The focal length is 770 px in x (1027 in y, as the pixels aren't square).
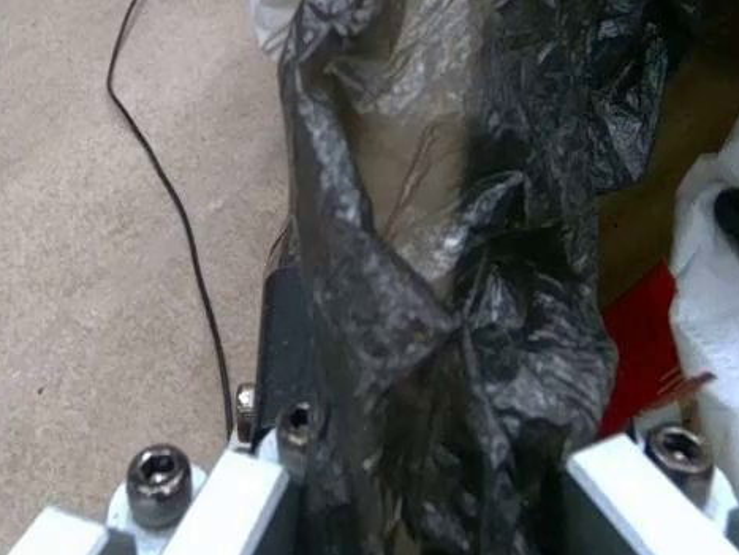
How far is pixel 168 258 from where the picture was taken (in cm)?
78.4

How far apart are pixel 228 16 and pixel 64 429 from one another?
1.814 ft

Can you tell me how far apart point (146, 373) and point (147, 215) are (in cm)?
18.2

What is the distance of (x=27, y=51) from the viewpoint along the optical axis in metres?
1.09

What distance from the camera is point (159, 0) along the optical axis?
3.683 ft

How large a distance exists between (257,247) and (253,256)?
0.46 inches

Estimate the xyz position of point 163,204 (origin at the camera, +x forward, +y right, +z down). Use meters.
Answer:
(0.838, -0.228, -0.061)

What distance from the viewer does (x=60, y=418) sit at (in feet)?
2.22

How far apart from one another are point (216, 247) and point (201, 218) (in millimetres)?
44

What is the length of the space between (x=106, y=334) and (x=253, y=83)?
336 mm

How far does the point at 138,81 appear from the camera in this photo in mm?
995

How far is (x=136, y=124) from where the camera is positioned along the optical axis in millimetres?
939

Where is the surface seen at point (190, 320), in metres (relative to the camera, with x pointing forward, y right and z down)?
(0.729, -0.170, 0.030)

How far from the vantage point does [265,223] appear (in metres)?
0.80

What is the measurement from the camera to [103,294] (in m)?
0.77

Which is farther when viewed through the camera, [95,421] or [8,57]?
[8,57]

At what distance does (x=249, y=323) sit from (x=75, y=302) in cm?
19.1

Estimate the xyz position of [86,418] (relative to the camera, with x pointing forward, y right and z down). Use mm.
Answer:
(675, -251, 93)

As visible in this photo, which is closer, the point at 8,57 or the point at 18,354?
the point at 18,354

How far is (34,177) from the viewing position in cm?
89.9
